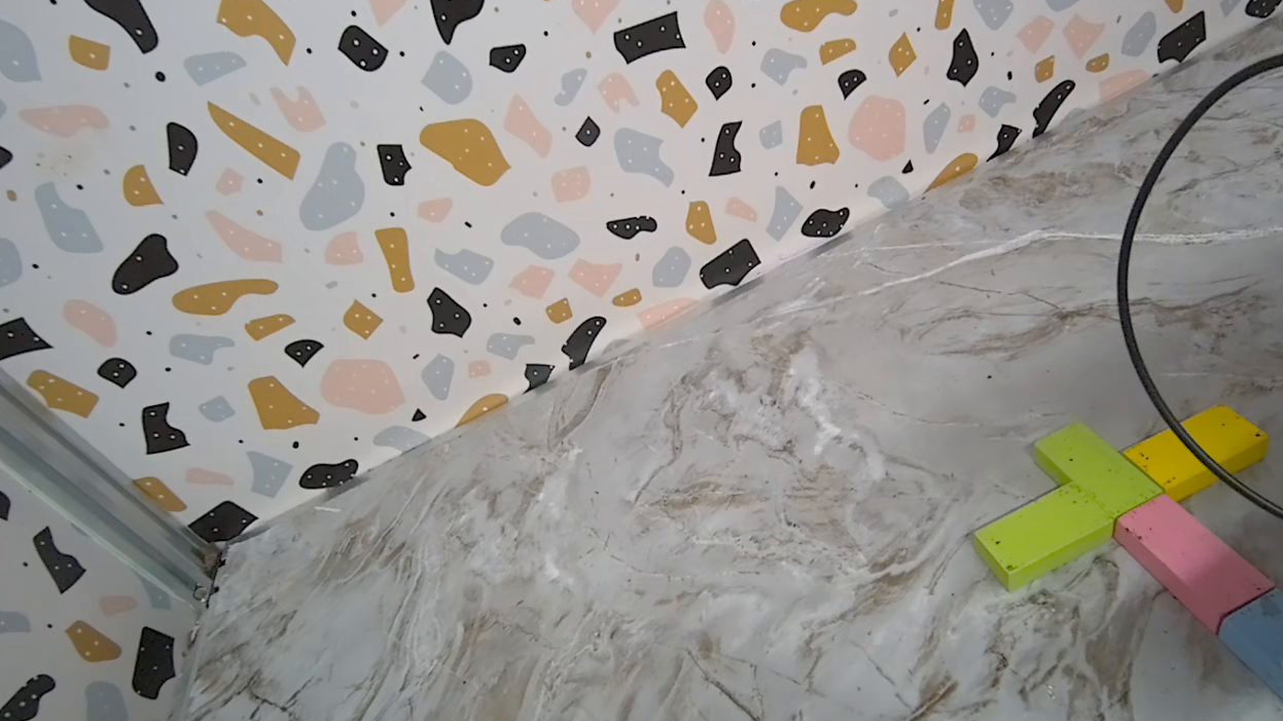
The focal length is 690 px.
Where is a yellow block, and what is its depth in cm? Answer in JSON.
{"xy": [1230, 436], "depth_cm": 35.3}
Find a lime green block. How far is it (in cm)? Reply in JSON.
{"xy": [1052, 531], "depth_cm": 34.3}
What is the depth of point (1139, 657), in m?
0.305
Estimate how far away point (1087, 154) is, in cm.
59.2
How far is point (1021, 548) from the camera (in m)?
0.340
